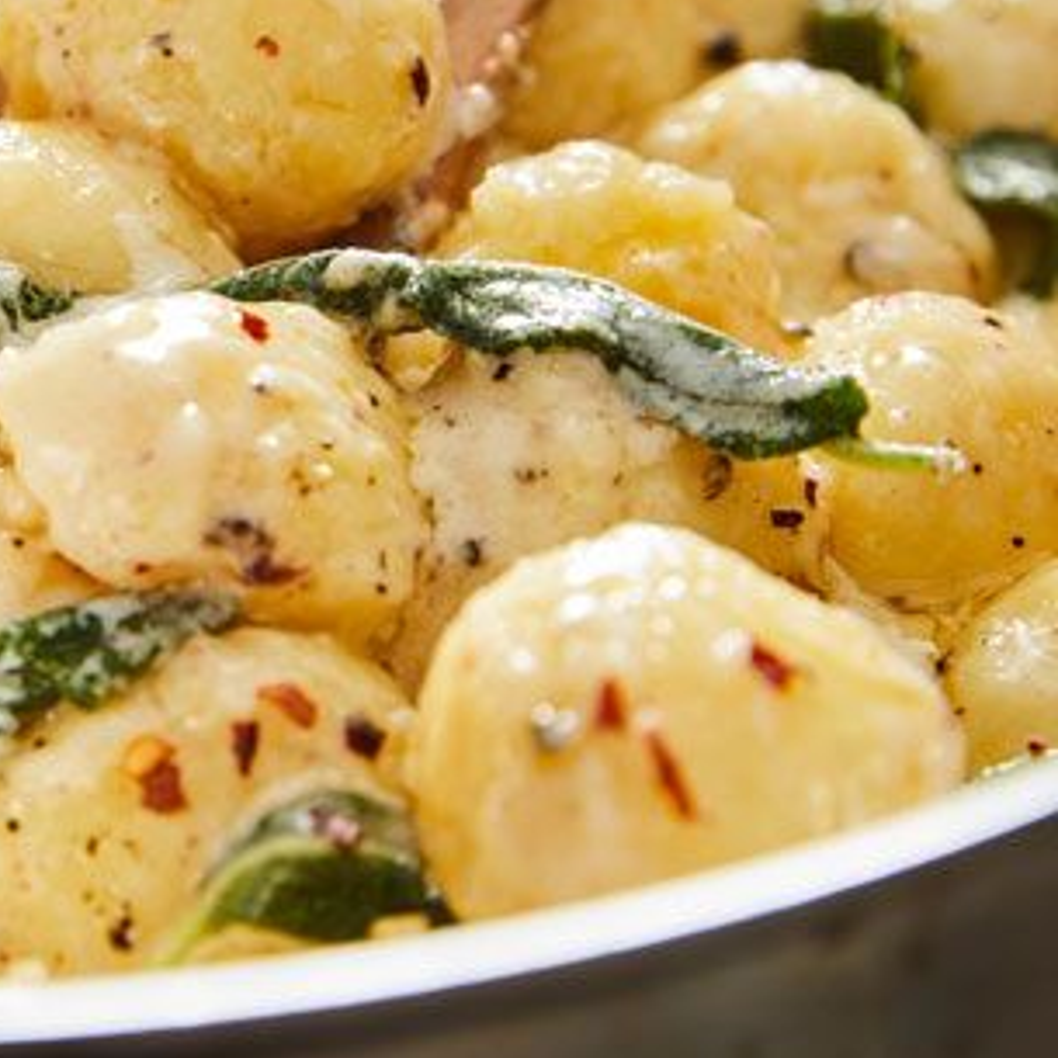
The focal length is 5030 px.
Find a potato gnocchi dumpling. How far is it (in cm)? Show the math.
Pixel: (653, 719)
Edge pixels: (411, 754), (938, 685)
Apparent size = sqrt((938 - 411)^2 + (754 - 685)^2) = 531 px
True size ≈ 2.9 cm
Distance = focal length * true size / apparent size = 5030 * 2.9 / 531 = 27.5 cm
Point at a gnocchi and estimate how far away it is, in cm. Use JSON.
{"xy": [230, 22], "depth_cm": 32.7}
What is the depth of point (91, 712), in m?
0.292
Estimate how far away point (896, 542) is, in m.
0.321
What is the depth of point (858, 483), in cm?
32.0
